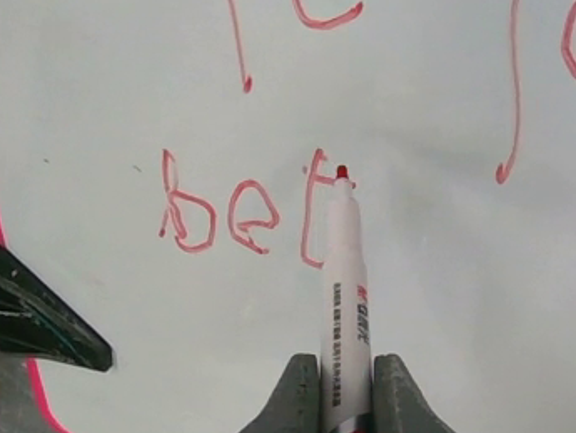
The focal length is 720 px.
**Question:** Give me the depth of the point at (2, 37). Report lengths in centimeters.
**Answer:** Maybe 23.6cm.

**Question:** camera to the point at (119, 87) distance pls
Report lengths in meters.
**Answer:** About 0.228m from the camera.

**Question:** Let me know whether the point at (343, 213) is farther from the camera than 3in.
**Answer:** yes

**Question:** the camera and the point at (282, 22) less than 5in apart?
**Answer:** no

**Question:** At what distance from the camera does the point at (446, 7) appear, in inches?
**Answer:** Approximately 6.9in.

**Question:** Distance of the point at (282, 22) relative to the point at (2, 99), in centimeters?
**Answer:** 10.8cm

